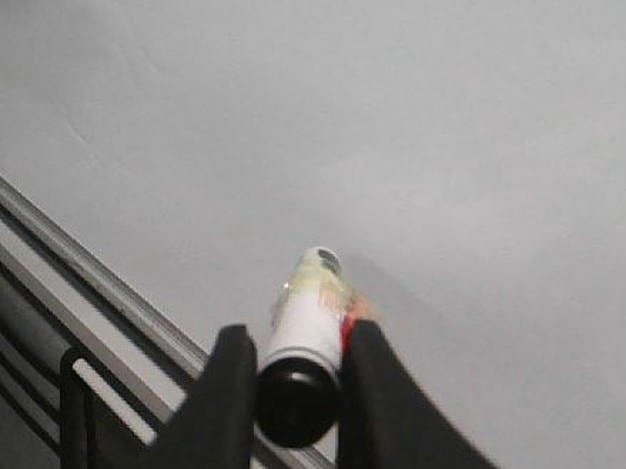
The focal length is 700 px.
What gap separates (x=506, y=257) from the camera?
0.231 meters

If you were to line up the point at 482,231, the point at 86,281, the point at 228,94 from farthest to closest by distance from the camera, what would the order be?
the point at 86,281 > the point at 228,94 > the point at 482,231

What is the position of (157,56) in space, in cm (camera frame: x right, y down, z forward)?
(-7.1, -8.1, 31.3)

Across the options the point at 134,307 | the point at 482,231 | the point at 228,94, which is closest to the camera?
the point at 482,231

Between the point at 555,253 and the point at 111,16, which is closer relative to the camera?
the point at 555,253

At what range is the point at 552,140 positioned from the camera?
0.679 feet

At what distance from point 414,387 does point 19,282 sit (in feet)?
1.645

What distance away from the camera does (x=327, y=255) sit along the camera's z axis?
27.4cm

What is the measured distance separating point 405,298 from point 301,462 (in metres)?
0.118

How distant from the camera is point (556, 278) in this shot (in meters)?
0.221

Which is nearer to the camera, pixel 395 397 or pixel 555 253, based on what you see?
pixel 395 397

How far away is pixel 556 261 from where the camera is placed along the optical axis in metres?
0.220

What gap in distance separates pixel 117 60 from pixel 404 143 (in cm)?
16.6

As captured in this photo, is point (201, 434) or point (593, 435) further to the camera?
point (593, 435)

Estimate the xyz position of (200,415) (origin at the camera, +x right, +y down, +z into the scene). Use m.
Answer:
(-0.014, 0.022, 0.086)

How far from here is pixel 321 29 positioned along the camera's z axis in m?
0.248

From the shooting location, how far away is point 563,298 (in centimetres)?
22.2

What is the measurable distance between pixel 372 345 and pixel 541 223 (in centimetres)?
13.1

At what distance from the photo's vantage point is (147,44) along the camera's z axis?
12.41 inches

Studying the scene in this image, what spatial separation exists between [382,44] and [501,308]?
98 millimetres

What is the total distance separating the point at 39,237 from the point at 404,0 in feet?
1.138

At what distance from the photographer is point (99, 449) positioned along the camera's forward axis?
21.72 inches

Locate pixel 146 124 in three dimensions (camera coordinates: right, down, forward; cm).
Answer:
(-8.1, -5.4, 33.7)
